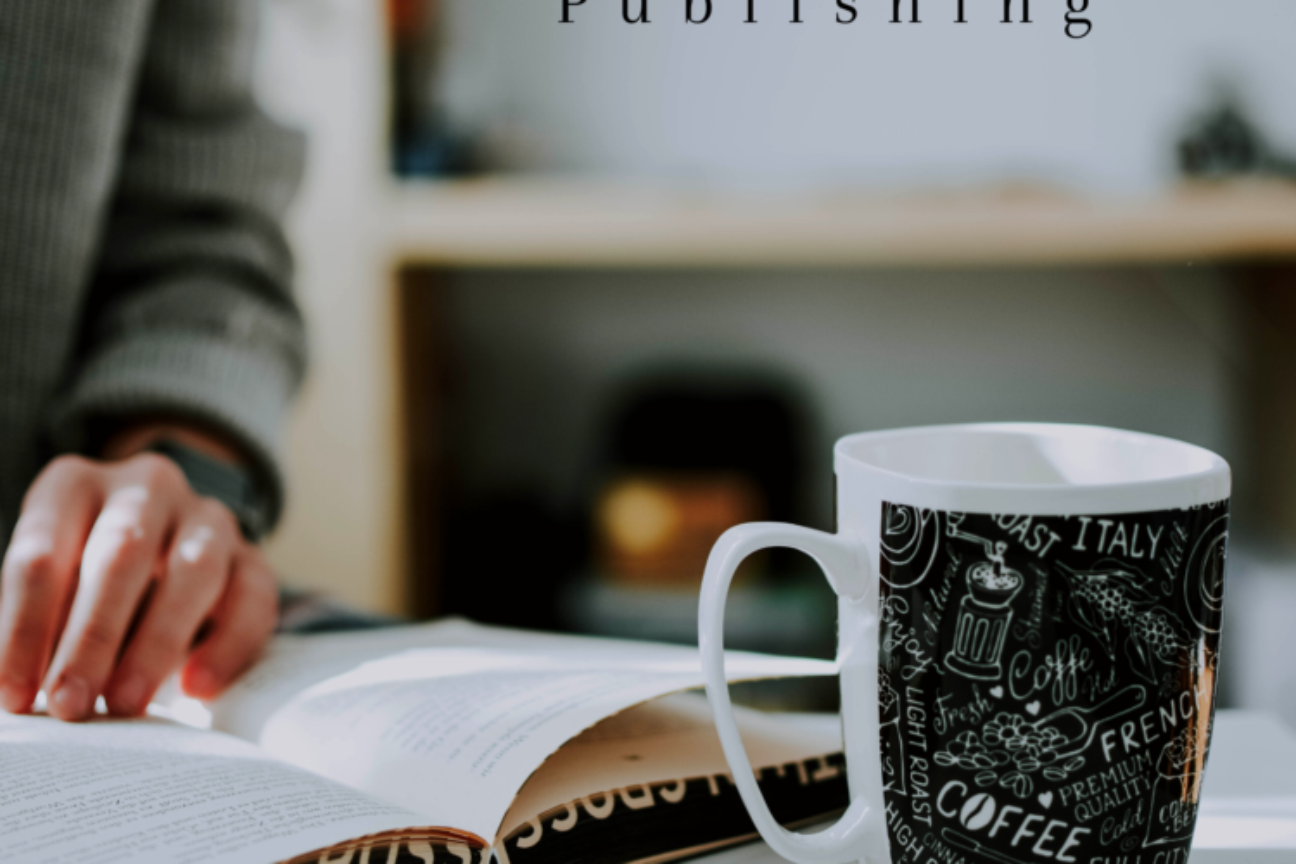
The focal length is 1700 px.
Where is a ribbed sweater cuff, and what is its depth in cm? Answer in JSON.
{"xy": [185, 394], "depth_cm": 65.7}
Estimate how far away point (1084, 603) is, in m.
0.385
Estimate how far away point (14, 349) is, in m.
0.674
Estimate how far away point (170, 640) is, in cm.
49.8
